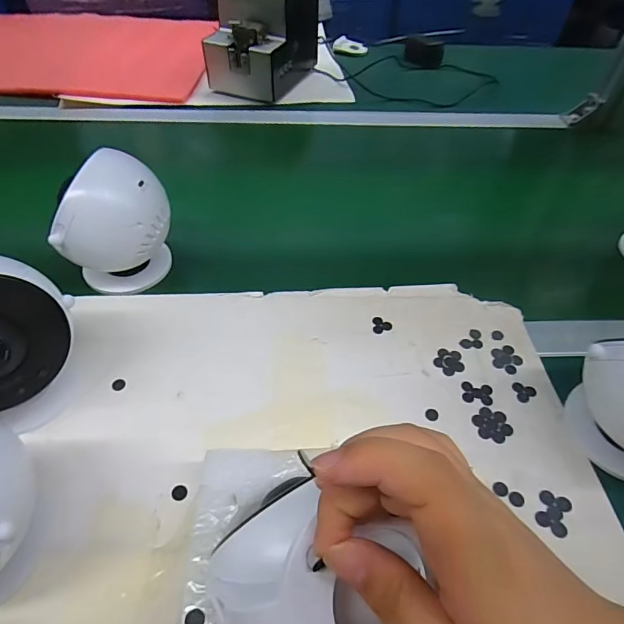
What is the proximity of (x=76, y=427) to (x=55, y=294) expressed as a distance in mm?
101

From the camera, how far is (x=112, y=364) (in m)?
0.36

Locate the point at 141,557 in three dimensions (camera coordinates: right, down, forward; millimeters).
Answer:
(-107, 154, 268)

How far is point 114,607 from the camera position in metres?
0.25

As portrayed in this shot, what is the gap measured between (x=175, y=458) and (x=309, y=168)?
1.02 metres

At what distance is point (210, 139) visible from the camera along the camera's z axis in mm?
1118

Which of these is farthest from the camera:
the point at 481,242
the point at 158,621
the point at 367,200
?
the point at 367,200

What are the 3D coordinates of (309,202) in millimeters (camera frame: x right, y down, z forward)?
(-8, -316, 1230)

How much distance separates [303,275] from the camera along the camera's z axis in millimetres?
1287

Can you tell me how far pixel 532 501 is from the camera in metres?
0.30

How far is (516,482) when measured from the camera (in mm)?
307

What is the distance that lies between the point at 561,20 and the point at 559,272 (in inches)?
23.38

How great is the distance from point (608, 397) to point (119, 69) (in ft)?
3.23

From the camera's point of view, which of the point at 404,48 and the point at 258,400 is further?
the point at 404,48

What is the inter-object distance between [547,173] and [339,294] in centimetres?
70.5

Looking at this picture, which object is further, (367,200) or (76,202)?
(367,200)

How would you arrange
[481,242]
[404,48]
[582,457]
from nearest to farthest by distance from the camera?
1. [582,457]
2. [404,48]
3. [481,242]

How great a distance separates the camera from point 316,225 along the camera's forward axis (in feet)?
4.10

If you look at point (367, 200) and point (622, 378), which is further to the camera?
point (367, 200)

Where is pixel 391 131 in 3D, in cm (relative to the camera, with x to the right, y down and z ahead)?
(20.7, -47.1, 110.9)

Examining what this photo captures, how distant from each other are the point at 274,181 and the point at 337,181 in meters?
0.18

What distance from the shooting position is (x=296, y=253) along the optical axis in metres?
1.27

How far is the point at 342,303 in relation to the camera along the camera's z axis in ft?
1.35
